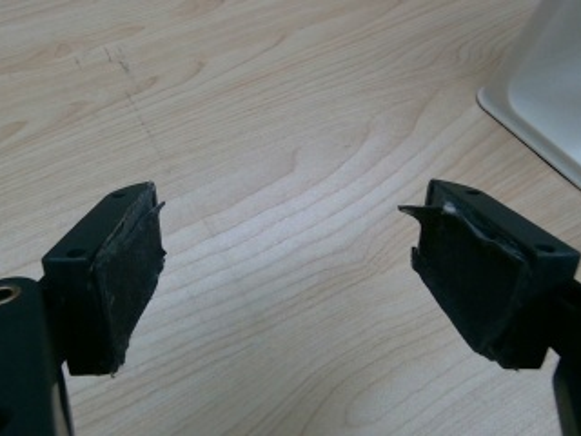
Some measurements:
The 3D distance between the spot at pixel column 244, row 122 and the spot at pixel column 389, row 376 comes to 15.9 cm.
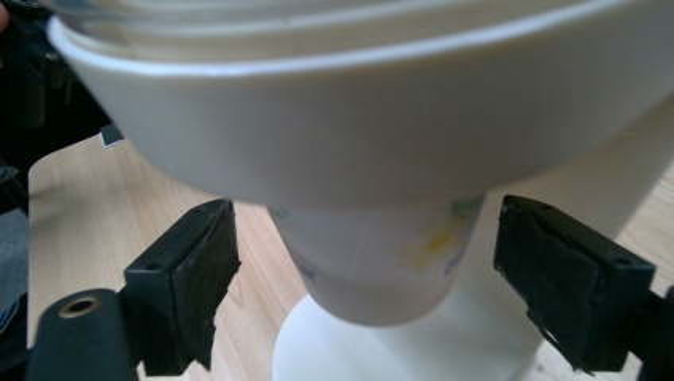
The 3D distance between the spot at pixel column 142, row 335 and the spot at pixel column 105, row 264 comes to 24.6 cm.
